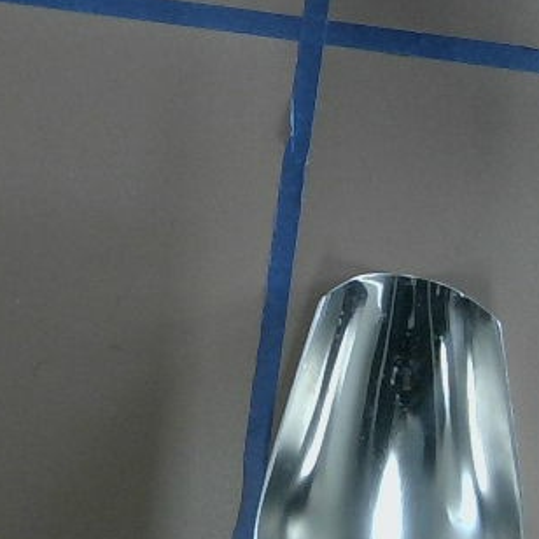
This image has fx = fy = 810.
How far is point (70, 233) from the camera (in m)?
0.330
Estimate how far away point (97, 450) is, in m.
0.331
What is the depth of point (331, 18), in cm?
33.2
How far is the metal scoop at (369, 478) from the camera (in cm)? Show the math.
Actual span ~ 9.8 cm
Opposite edges: (266, 478), (518, 478)
Apparent span = 518 - 266 = 252 px
Depth = focal length * actual span / apparent span = 810 * 9.8 / 252 = 31.5 cm
